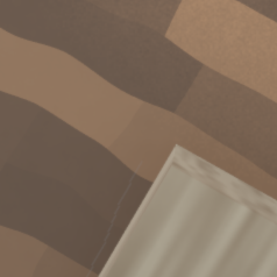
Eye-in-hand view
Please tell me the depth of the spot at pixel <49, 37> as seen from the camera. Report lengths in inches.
Estimated at 5.2 inches.
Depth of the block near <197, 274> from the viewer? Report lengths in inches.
4.8 inches from the camera.
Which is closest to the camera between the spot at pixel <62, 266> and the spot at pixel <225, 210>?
That's the spot at pixel <225, 210>.
